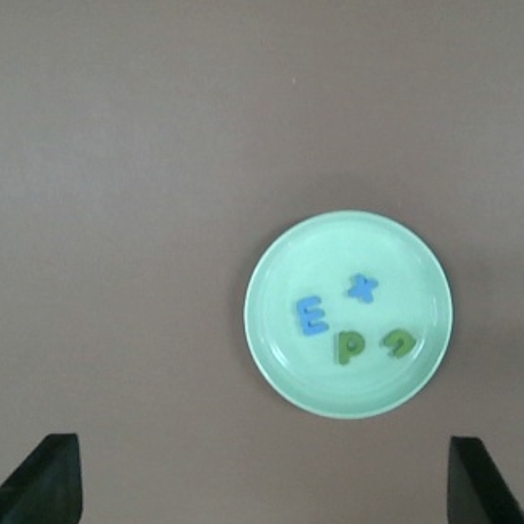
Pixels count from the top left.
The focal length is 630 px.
- Report the depth value at the green plate. In inches, please.
- About 24 inches from the camera.
- Does the green plate measure less than 16 inches from side to side? Return a boolean.
- True
